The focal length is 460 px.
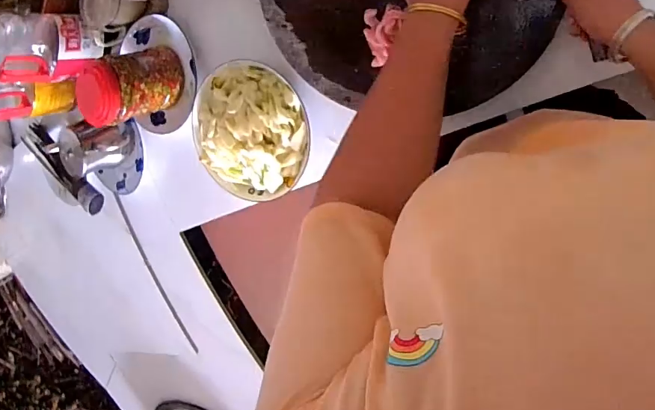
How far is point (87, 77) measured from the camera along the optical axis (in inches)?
22.31

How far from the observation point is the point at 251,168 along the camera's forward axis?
0.633 meters

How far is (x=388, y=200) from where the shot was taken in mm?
355

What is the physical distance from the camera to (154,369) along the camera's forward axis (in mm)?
1104

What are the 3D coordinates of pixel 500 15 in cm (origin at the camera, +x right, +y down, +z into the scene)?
(18.5, -21.1, 45.0)

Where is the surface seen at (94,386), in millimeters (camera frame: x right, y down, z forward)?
(-1354, 1010, 2190)

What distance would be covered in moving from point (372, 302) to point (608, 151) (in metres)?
0.177

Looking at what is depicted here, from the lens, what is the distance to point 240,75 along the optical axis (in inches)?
24.04

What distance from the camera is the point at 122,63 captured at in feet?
1.948

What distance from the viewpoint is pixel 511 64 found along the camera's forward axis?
46.4 centimetres

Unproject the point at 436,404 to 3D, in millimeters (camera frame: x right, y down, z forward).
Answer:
(44, 91, 190)

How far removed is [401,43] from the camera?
410 millimetres

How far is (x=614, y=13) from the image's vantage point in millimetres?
343

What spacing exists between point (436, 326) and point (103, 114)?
0.549m
